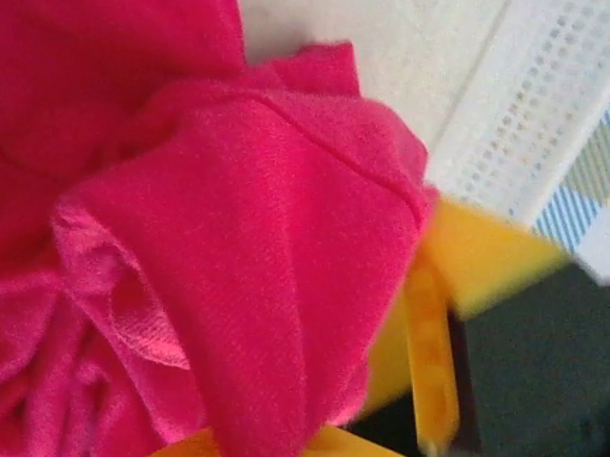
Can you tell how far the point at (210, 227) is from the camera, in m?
0.095m
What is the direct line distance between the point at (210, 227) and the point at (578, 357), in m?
0.090m
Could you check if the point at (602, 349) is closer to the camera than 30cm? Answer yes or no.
yes
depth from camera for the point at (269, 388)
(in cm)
8.2cm
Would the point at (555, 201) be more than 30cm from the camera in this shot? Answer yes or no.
yes
